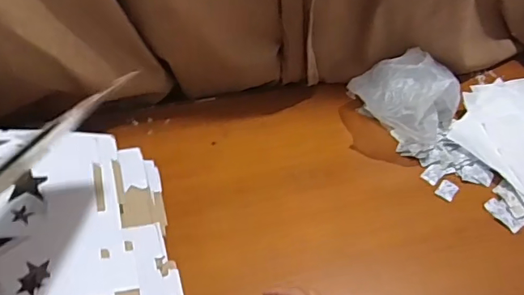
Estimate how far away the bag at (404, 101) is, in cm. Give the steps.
Edge pixels: (376, 63), (442, 138)
Real size ~ 18.9 cm
Size in the image = sqrt((442 - 376)**2 + (138 - 63)**2) = 100 px
Focal length ~ 500 px
Depth = focal length * real size / size in the image = 500 * 18.9 / 100 = 94.5 cm
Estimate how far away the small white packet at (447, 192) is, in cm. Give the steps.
Edge pixels: (438, 185), (455, 196)
Real size ~ 3.5 cm
Size in the image = sqrt((455 - 438)**2 + (196 - 185)**2) = 20 px
Depth = focal length * real size / size in the image = 500 * 3.5 / 20 = 87.5 cm
